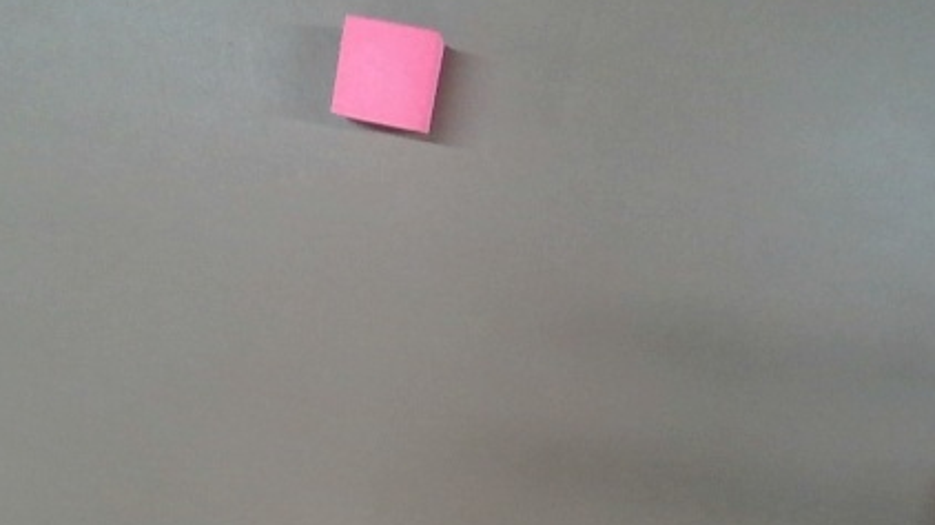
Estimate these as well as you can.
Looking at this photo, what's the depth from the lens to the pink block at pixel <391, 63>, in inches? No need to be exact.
21
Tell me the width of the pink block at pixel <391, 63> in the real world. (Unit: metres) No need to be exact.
0.06
